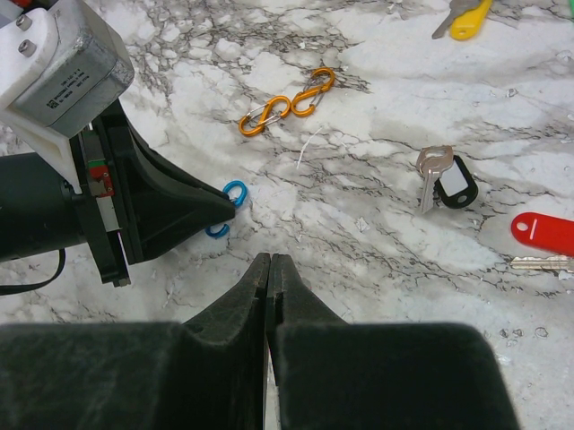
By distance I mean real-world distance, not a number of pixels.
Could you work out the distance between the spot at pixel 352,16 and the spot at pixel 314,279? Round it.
~25 cm
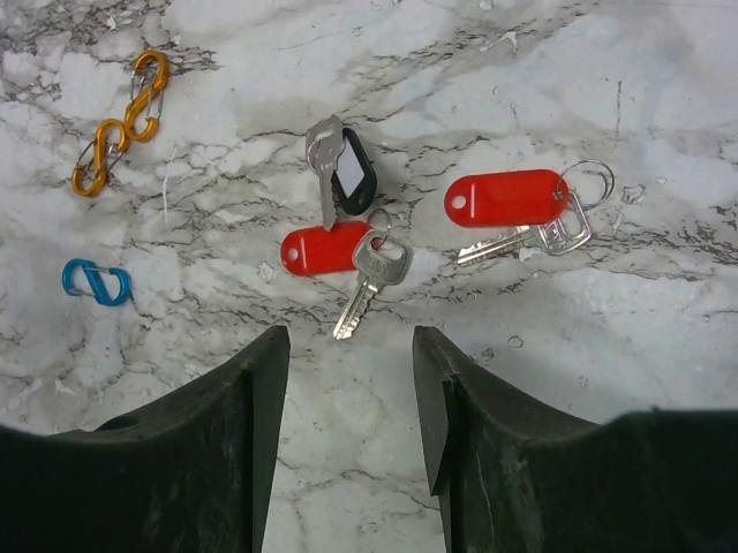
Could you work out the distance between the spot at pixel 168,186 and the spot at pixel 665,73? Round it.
~24 cm
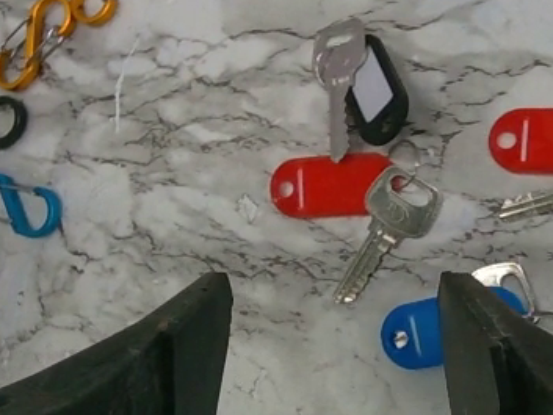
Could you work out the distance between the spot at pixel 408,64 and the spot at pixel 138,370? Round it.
~16 cm
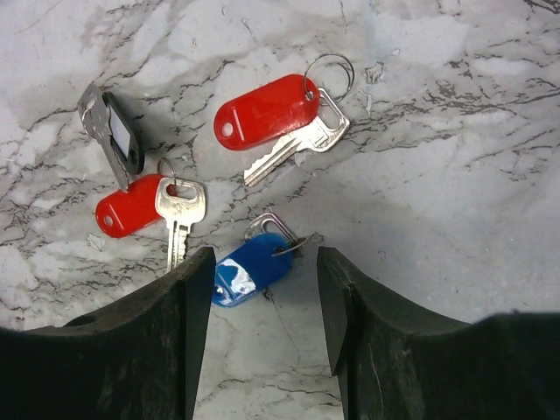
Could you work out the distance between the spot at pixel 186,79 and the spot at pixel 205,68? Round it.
~1 cm
